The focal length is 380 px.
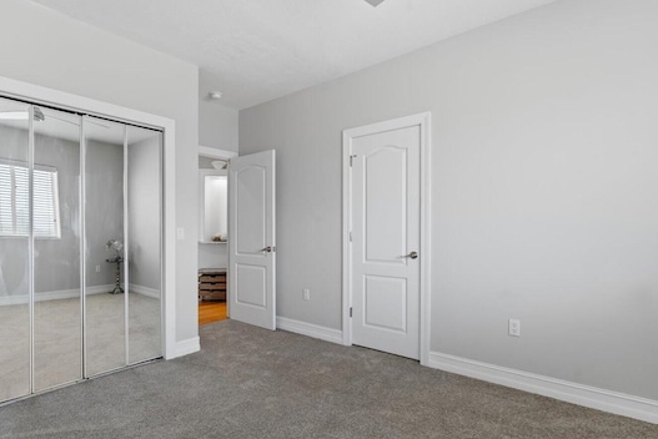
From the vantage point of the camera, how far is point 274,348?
3.66 meters

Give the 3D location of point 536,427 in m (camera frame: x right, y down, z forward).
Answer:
(1.24, 1.25, 2.23)

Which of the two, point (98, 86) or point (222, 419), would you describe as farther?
point (98, 86)

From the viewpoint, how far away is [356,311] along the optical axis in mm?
3743

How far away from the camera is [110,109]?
2974mm

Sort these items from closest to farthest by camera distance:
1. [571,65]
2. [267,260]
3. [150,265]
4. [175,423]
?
[175,423] → [571,65] → [150,265] → [267,260]

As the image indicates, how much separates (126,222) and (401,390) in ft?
8.42

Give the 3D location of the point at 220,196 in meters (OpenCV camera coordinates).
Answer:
(-2.04, -0.43, 7.00)

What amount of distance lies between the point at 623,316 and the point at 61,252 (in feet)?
12.8

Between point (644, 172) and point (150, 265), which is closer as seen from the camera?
point (644, 172)

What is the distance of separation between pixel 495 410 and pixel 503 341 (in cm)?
60

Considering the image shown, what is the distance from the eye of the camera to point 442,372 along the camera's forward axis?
10.1 ft

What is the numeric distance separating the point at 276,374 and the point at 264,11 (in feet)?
9.12

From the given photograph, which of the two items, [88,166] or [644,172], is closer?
[644,172]

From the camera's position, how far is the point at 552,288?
268cm

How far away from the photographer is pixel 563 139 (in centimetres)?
266

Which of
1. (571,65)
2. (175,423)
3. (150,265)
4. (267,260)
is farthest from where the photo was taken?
(267,260)

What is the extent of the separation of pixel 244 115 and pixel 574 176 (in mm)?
3741

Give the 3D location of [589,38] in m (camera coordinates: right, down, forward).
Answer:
(1.74, -1.21, 2.58)

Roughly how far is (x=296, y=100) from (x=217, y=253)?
3.64m

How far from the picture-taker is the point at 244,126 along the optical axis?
4877 millimetres

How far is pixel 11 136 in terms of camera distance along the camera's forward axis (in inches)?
98.7

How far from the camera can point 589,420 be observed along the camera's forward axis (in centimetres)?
232
